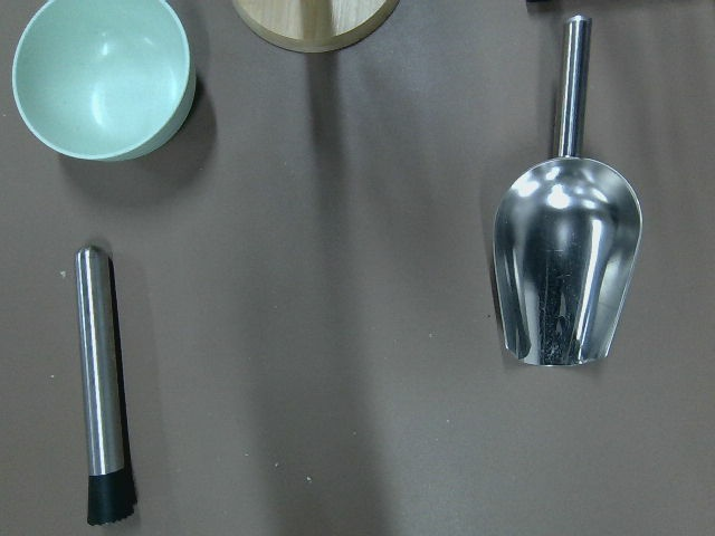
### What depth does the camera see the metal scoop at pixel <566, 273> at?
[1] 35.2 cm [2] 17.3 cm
1

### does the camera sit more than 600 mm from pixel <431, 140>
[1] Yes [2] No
2

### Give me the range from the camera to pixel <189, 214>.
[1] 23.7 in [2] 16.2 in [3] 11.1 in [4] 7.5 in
2

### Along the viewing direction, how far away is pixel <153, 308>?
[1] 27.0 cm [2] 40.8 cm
2

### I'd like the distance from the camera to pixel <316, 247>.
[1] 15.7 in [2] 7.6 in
1

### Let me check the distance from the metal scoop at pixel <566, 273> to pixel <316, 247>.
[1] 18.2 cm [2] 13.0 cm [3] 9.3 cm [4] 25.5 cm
1

